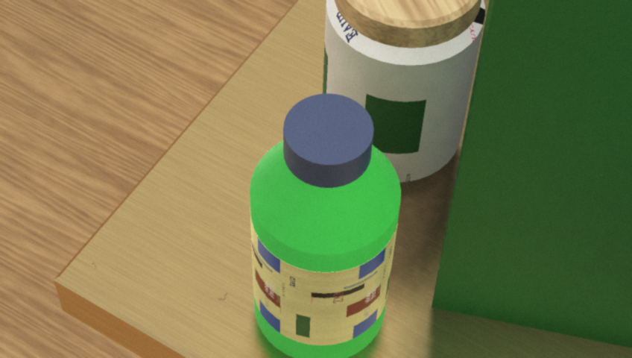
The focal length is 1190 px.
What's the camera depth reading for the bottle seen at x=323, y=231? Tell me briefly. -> About 0.406 m from the camera.
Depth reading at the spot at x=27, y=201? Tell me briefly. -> Roughly 1.618 m from the viewpoint.
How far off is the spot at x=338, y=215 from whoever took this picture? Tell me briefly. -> Maybe 0.404 m.
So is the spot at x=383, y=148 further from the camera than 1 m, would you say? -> No.
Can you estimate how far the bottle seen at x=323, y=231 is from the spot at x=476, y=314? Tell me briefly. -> My estimate is 0.110 m.
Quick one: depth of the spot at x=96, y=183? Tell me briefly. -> Maybe 1.637 m.
